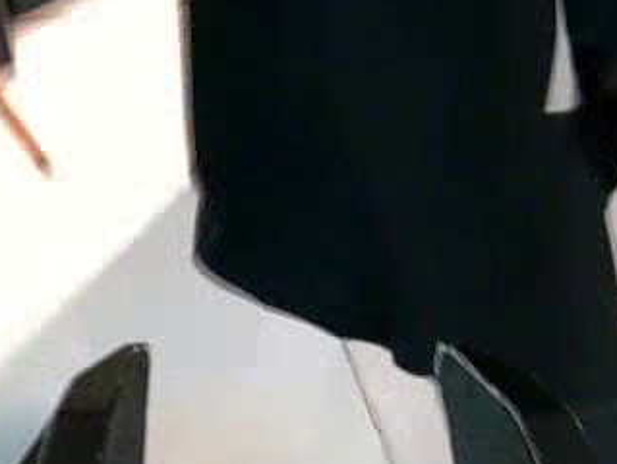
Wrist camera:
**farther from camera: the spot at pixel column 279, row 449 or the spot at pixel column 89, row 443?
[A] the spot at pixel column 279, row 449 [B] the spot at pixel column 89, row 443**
[A]

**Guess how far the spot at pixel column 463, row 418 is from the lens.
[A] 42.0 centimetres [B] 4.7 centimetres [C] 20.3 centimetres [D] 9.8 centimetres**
[D]

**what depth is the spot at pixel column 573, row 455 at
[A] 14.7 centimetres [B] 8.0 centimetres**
[B]

